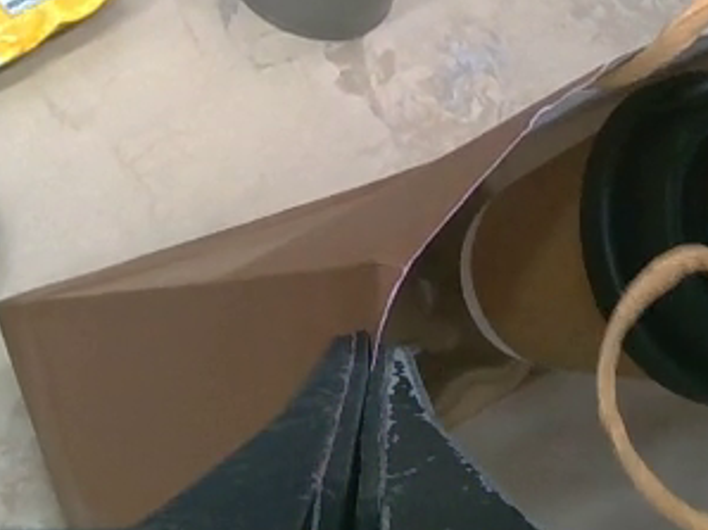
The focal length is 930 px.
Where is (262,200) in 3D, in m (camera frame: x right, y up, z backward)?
(-0.046, 0.033, -0.476)

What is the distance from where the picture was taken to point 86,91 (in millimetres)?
476

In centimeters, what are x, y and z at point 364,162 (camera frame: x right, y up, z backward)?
(0.6, 5.7, -50.8)

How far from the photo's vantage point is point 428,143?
20.75 inches

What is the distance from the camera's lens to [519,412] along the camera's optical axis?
0.327m

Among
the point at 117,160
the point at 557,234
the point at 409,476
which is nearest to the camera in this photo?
the point at 409,476

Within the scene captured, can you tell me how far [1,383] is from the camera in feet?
1.311

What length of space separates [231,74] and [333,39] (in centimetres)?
6.9

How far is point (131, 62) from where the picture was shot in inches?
19.35

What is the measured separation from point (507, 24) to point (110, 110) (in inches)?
10.38

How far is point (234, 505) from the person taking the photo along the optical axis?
8.7 centimetres

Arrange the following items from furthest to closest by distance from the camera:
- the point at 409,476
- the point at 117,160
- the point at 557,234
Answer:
the point at 117,160, the point at 557,234, the point at 409,476

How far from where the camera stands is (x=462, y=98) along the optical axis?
55.1cm

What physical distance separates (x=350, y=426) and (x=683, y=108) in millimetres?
153

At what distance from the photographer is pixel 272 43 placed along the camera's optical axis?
0.525 meters

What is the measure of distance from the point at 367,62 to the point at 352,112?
0.130 ft

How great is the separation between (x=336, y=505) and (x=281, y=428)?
2.1 centimetres

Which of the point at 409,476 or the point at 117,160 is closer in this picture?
the point at 409,476

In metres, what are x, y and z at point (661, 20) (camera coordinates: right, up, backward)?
(0.222, 0.176, -0.643)

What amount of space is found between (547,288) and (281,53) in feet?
1.023

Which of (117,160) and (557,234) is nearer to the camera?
(557,234)

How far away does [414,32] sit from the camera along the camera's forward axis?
564mm
